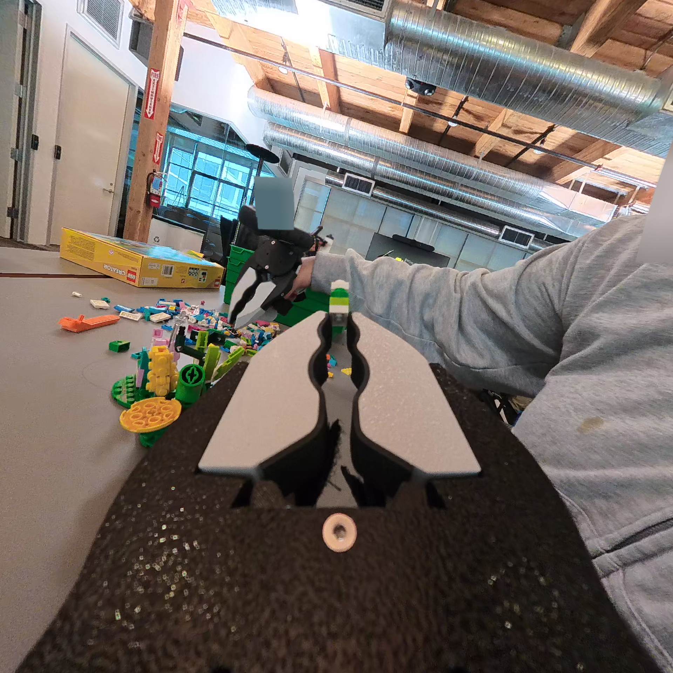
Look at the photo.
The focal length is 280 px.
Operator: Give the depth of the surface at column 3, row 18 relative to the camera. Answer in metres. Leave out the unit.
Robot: 2.816
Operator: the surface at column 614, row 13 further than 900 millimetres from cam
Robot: Yes.
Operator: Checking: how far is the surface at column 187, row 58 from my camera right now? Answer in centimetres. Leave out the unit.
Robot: 401.3
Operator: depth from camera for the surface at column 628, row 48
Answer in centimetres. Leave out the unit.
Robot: 240.8
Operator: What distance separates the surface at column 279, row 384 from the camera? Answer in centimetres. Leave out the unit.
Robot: 8.6
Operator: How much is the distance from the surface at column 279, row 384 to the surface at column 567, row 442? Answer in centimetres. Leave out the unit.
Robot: 25.5
